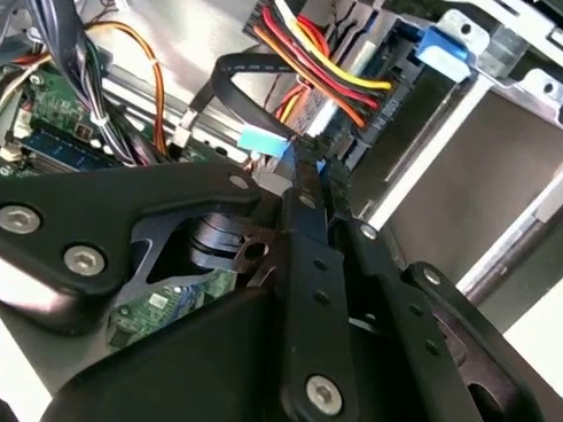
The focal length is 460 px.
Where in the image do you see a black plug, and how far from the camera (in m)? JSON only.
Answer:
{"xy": [377, 108], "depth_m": 0.150}

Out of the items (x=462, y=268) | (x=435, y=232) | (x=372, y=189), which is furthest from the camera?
(x=435, y=232)

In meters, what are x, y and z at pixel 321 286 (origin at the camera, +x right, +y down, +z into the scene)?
(0.008, 0.014, 0.086)

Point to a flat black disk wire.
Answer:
[225,72]

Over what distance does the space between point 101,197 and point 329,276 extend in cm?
4.6

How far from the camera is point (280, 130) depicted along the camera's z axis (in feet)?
0.51

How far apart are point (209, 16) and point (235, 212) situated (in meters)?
0.22

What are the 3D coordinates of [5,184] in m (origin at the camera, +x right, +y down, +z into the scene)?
(-0.046, -0.005, 0.075)

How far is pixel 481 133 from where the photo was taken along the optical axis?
0.816 ft

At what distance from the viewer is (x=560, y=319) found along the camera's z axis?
0.40 m

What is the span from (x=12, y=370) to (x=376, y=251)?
8.3cm

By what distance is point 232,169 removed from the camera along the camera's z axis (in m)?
0.12

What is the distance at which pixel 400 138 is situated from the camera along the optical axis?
0.540ft

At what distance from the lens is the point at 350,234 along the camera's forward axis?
4.75 inches

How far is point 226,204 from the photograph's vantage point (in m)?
0.10

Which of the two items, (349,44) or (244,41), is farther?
(244,41)

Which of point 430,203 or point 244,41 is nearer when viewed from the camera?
point 430,203

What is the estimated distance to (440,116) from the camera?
0.528 feet
